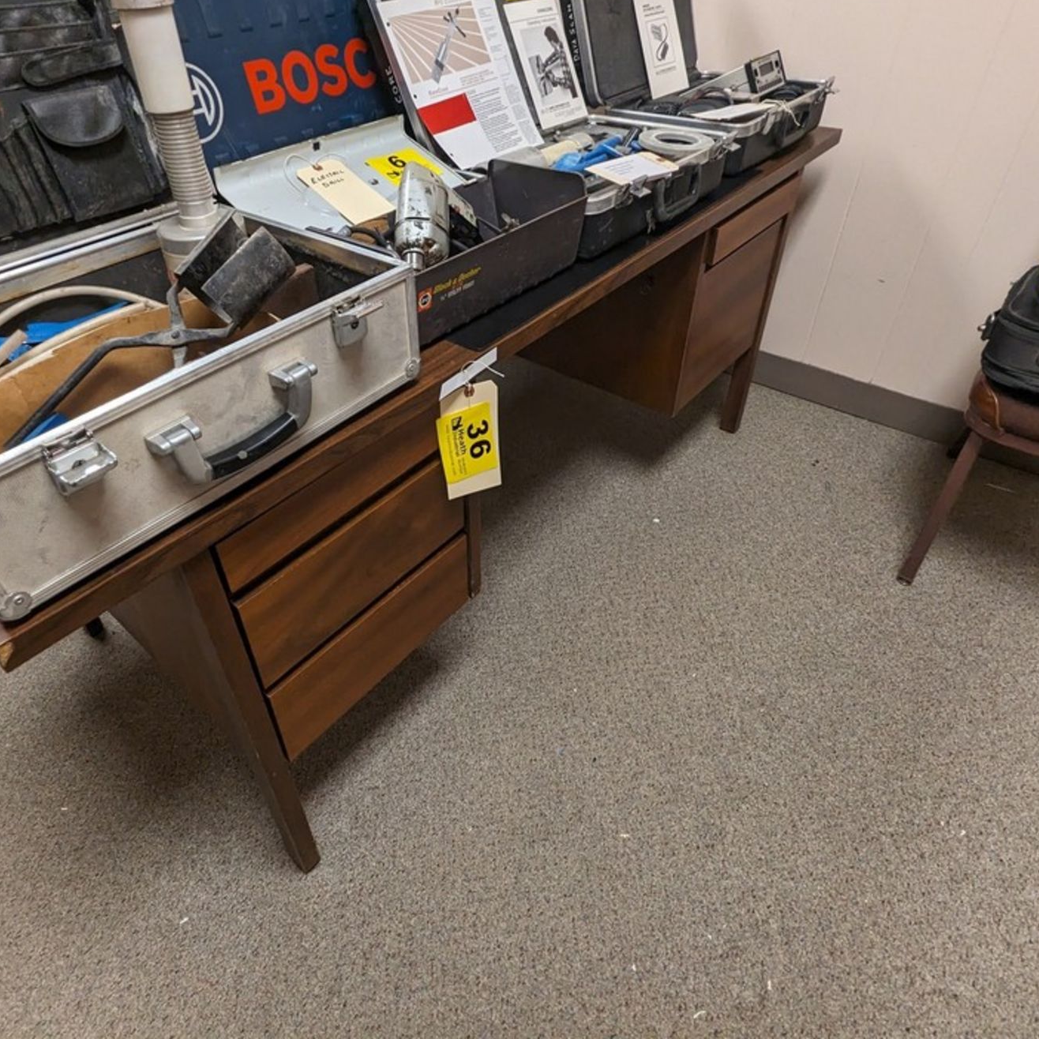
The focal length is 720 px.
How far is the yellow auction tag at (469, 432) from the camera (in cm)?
89.3
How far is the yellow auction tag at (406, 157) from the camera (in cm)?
109.6
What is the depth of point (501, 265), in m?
0.889
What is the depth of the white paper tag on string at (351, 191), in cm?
100.1
